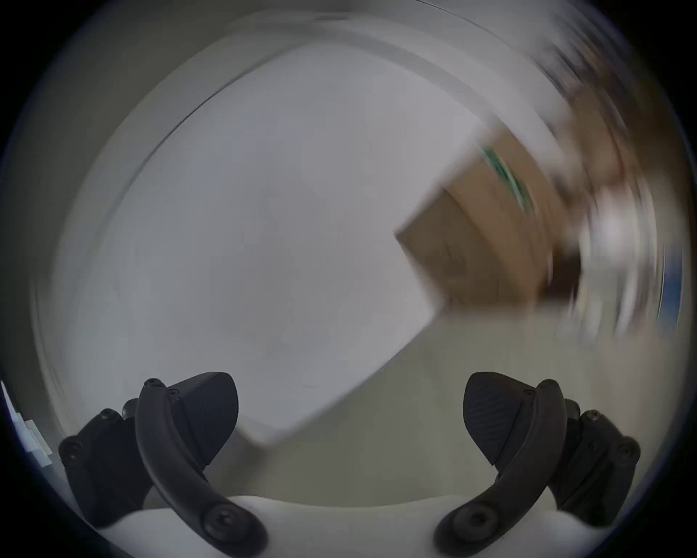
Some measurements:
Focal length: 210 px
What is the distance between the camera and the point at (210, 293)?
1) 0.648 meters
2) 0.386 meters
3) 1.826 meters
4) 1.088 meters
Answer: 4
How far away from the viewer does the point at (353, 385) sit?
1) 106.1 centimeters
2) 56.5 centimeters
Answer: 1
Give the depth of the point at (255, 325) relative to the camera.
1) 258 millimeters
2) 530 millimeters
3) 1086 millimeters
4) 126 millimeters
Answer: 3
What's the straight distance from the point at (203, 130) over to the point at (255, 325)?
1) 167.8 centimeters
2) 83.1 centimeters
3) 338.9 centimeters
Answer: 1
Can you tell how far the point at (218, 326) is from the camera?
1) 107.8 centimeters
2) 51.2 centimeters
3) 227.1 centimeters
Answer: 1
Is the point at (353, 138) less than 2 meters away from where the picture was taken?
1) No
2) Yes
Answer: 2
